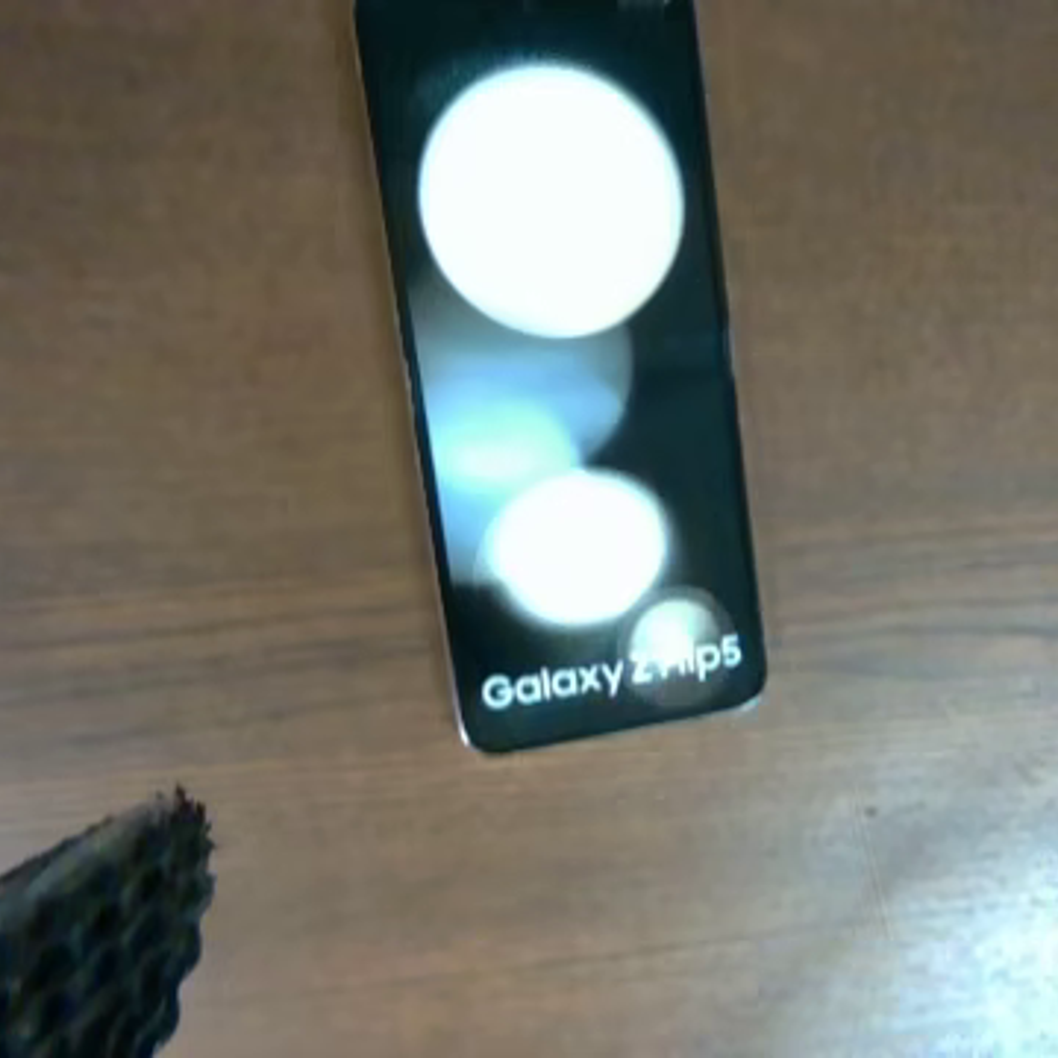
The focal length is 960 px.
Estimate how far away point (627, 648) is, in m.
0.22
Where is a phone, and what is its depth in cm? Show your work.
Pixel: (530, 92)
Edge pixels: (409, 379), (727, 341)
Size in the image = √((727 − 409)² + (379 − 341)²) = 320 px
Actual size ≈ 7.0 cm
Distance from the camera = focal length × actual size / size in the image = 960 × 7.0 / 320 = 21.0 cm
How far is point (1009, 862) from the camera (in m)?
0.25
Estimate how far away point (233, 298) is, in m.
0.20
